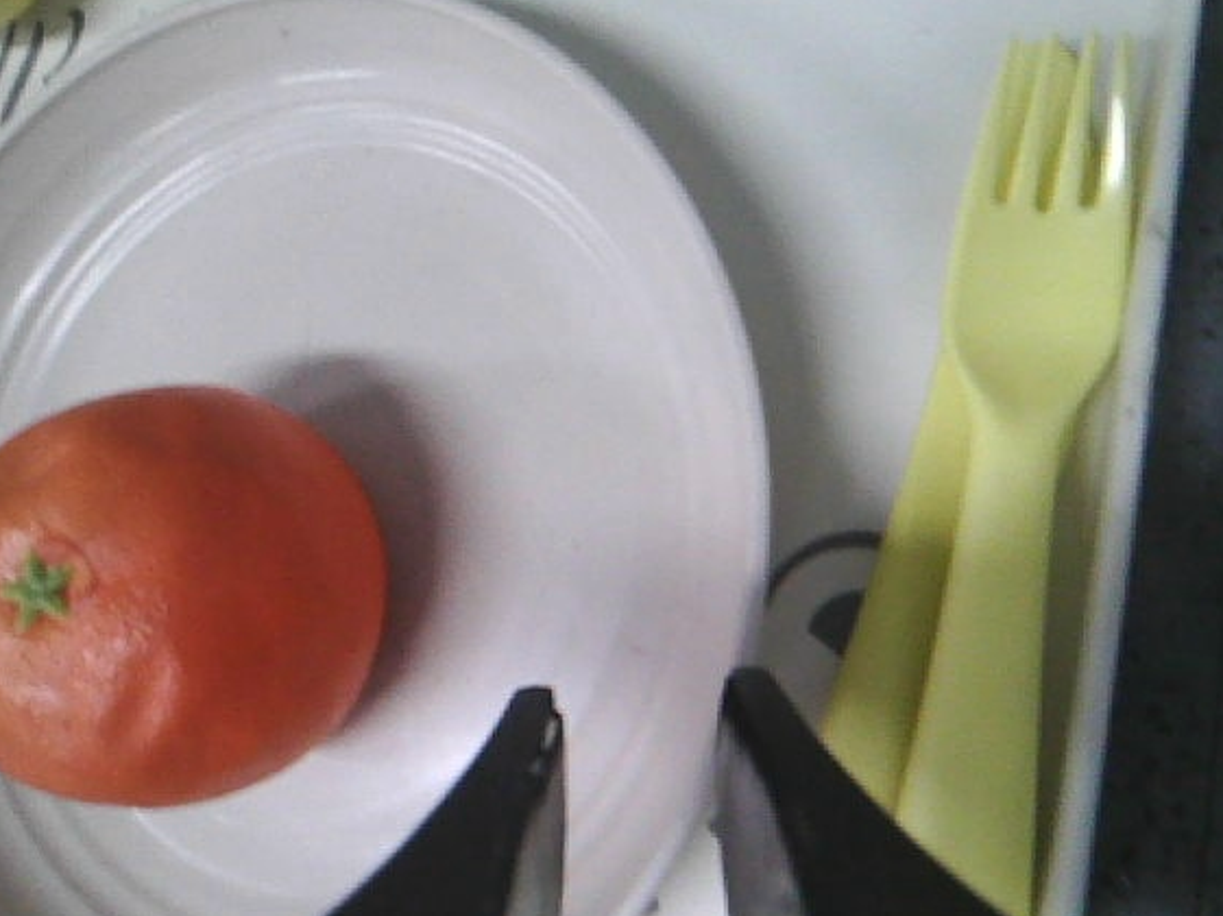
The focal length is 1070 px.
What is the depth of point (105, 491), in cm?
15.6
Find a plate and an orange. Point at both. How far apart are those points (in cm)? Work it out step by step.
Plate: pixel (343, 199), depth ≈ 21.8 cm
Orange: pixel (164, 559), depth ≈ 15.4 cm
Gap across the image ≈ 6.8 cm
Depth gap = 21.8 − 15.4 = 6.4 cm
Total distance = √(gap across the image² + depth gap²) = √(6.8² + 6.4²) = 9.3 cm
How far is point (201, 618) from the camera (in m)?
0.157
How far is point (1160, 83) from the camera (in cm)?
15.6
